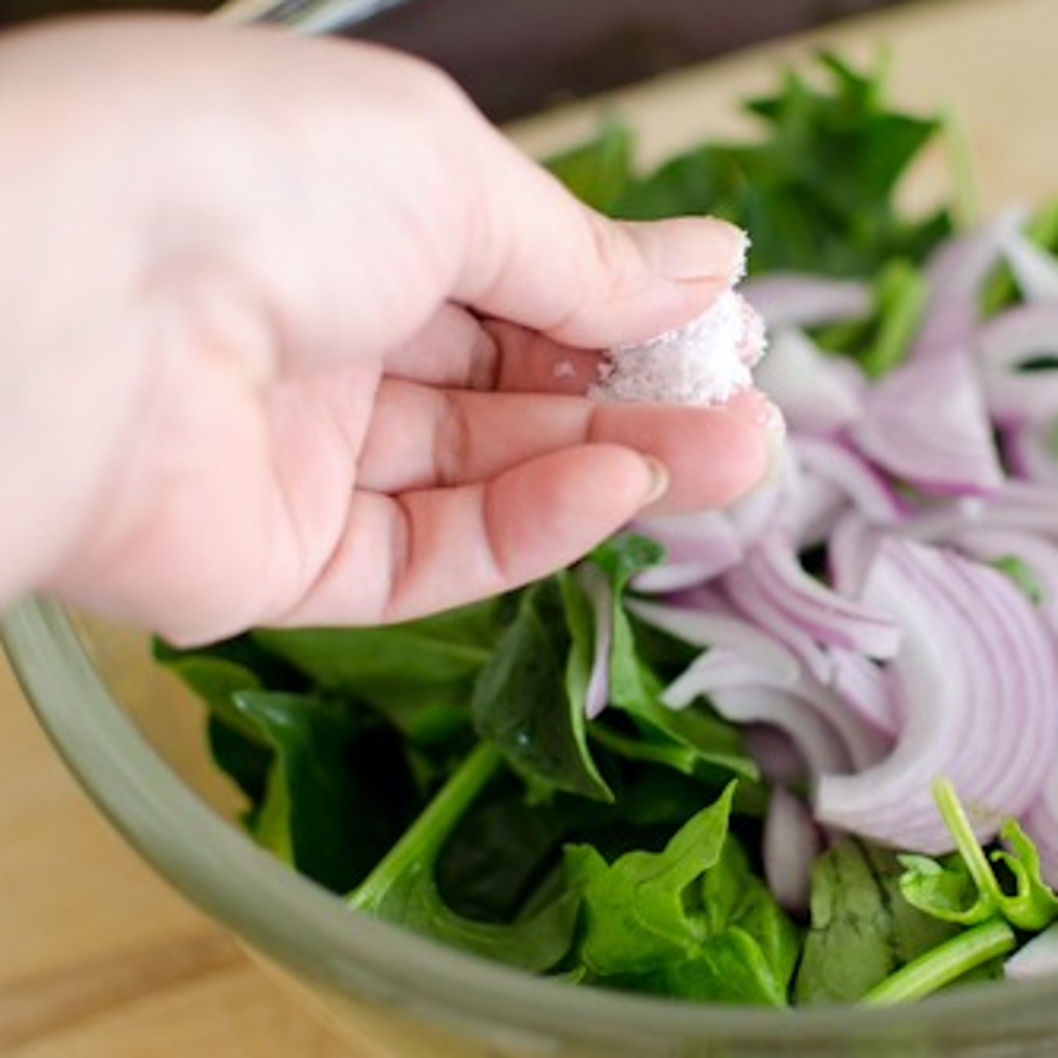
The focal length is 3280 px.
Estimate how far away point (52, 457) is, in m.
0.409
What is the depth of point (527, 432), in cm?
51.1
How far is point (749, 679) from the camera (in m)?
0.550
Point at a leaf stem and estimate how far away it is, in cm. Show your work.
Position in the image: (432, 825)
Endpoints: (359, 907), (495, 749)
Apparent size = sqrt((495 - 359)^2 + (907 - 749)^2) = 208 px
Physical size: about 3.5 cm
Depth = focal length * physical size / apparent size = 3280 * 3.5 / 208 = 55.2 cm
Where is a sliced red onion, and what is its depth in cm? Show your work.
Position in the image: (955, 701)
Endpoints: (926, 850), (980, 565)
Apparent size = sqrt((980 - 926)^2 + (850 - 565)^2) = 290 px
Physical size: about 4.8 cm
Depth = focal length * physical size / apparent size = 3280 * 4.8 / 290 = 54.3 cm
